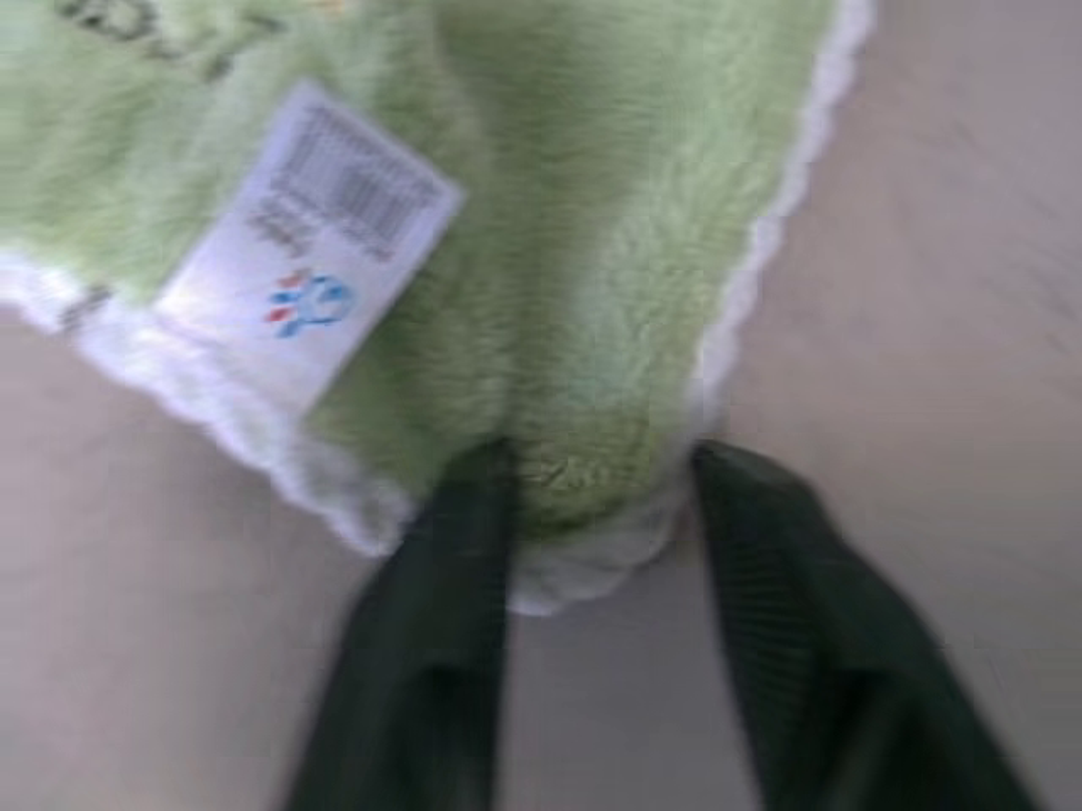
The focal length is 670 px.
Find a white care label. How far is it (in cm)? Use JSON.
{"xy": [340, 212], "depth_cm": 8.5}
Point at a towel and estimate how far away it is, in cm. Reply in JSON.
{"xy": [629, 144], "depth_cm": 9.7}
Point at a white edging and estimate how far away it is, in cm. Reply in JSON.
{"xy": [316, 477], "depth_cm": 9.5}
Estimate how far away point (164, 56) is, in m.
0.09
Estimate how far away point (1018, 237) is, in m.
0.11
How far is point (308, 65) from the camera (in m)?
0.09
